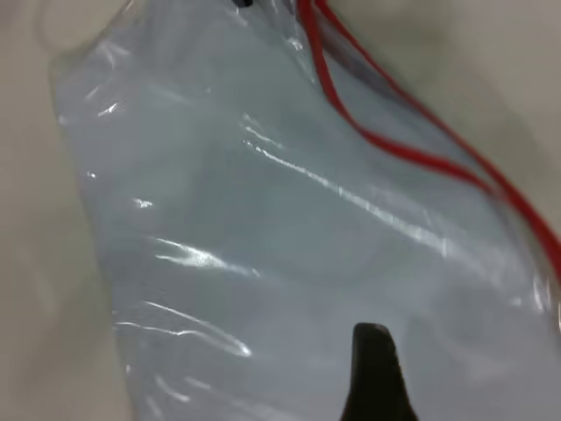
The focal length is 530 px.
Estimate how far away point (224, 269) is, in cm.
29.7
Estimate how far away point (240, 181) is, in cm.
30.5
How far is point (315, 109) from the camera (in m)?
0.302
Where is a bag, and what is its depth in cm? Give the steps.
Position in the image: (263, 263)
Edges: (87, 210), (535, 210)
Apparent span = 535 - 87 = 448 px
Physical span ≈ 25.1 cm
Depth = focal length · physical span / apparent span = 530 · 25.1 / 448 = 29.7 cm
